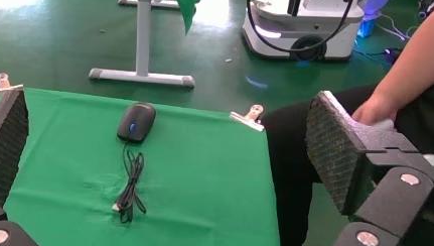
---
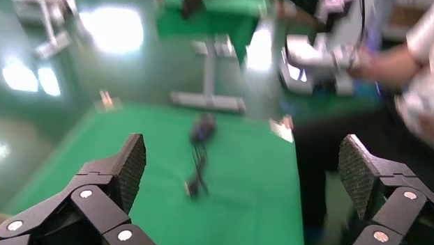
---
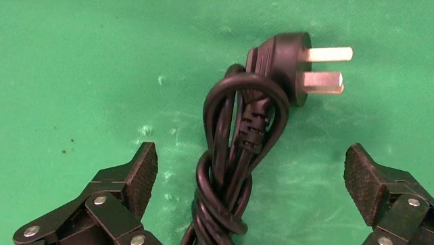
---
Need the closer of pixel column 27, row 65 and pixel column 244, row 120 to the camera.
In the comparison between pixel column 27, row 65 and pixel column 244, row 120, the closer to the camera is pixel column 244, row 120.
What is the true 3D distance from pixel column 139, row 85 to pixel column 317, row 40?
The 3D distance between pixel column 139, row 85 and pixel column 317, row 40 comes to 10 centimeters.
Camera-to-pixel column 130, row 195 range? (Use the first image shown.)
The distance from the camera to pixel column 130, row 195 is 71 centimeters.
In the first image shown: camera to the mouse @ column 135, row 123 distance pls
The estimated depth of the mouse @ column 135, row 123 from the camera is 82 centimeters.
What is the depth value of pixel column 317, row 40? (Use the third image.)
Relative to the camera, pixel column 317, row 40 sits at a depth of 16 centimeters.
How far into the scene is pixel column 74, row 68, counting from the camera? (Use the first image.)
The distance between the lens and pixel column 74, row 68 is 221 centimeters.
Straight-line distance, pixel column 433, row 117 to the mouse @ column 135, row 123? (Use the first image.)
distance from pixel column 433, row 117 to the mouse @ column 135, row 123 is roughly 50 centimeters
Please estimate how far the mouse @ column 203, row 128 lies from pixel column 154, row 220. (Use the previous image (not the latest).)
In the real scene, the mouse @ column 203, row 128 and pixel column 154, row 220 are separated by 25 centimeters, point to point.
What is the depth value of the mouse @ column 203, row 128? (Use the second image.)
Looking through the camera, the mouse @ column 203, row 128 is about 73 centimeters away.
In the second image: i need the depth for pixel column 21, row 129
The range from the camera to pixel column 21, row 129 is 171 centimeters.
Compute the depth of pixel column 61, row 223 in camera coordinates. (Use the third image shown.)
The depth of pixel column 61, row 223 is 10 centimeters.
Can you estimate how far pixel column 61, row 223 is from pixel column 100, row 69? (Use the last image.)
Pixel column 61, row 223 lies at a distance from pixel column 100, row 69 of about 9 centimeters.
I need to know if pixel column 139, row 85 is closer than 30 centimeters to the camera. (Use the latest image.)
Yes.
